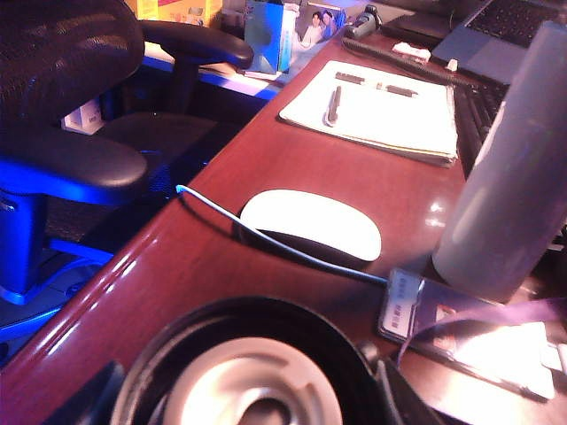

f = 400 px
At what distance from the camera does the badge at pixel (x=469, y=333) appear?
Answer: Depth: 0.263m.
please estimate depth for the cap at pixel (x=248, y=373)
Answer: Depth: 0.100m.
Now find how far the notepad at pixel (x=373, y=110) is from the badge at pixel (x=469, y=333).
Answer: I get 0.373m.
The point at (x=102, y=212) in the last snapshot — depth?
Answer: Depth: 0.683m.
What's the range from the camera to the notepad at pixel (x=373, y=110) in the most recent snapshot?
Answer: Close to 0.565m.
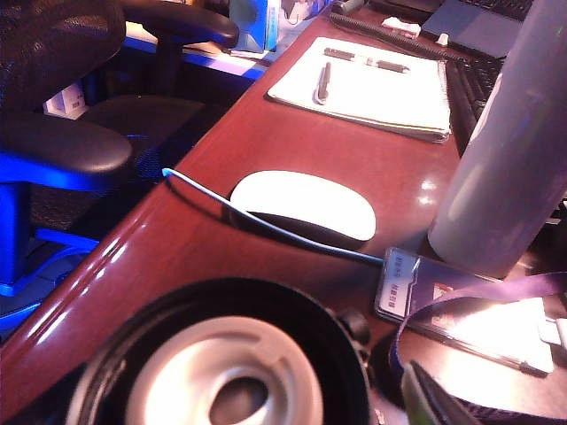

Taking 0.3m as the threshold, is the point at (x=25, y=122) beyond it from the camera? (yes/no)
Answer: Yes.
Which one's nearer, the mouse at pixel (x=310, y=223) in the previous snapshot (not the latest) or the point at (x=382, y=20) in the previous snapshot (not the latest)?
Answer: The mouse at pixel (x=310, y=223) in the previous snapshot (not the latest) is closer.
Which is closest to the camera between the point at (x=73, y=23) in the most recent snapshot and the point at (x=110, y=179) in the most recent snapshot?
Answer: The point at (x=110, y=179) in the most recent snapshot.
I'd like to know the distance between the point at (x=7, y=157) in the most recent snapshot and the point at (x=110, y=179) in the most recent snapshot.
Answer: Straight line: 0.103m.
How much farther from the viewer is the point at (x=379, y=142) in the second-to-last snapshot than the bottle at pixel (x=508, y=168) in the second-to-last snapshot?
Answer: The gap is 0.233m.
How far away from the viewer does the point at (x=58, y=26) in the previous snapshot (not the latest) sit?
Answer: About 0.741m from the camera.
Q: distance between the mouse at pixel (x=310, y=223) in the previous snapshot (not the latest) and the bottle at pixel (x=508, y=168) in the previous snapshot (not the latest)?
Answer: It comes to 0.142m.
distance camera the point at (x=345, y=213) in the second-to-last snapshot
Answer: I'd estimate 0.342m.
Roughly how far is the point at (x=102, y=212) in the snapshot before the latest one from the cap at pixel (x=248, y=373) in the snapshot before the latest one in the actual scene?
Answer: Close to 0.659m.
